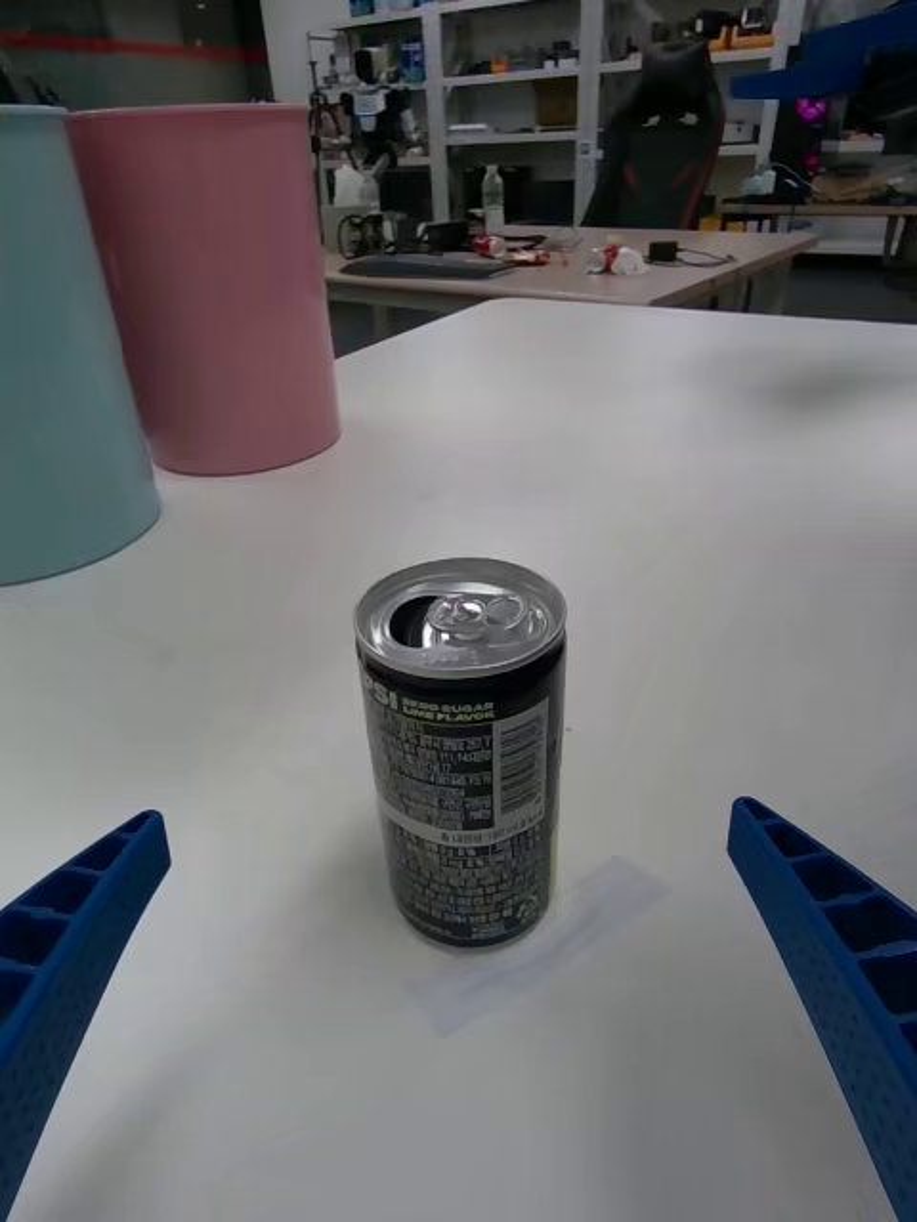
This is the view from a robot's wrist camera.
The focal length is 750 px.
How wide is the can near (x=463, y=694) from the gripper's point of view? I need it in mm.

Around 49mm.

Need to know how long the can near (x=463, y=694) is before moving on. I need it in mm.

Around 111mm.

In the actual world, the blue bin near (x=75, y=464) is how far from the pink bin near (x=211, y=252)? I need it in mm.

Around 160mm.

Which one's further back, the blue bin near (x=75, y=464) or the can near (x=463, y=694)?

The blue bin.

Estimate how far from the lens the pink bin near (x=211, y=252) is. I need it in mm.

Around 460mm.

